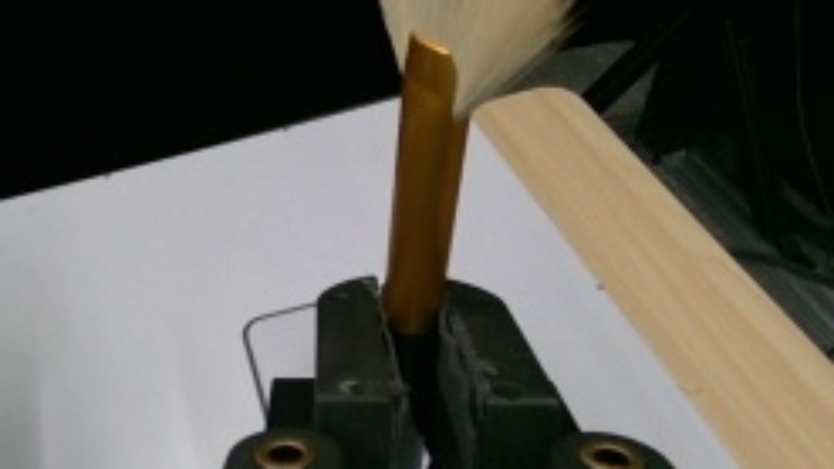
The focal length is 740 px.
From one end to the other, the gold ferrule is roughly 3.7 cm.
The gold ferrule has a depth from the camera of 8.6 cm.
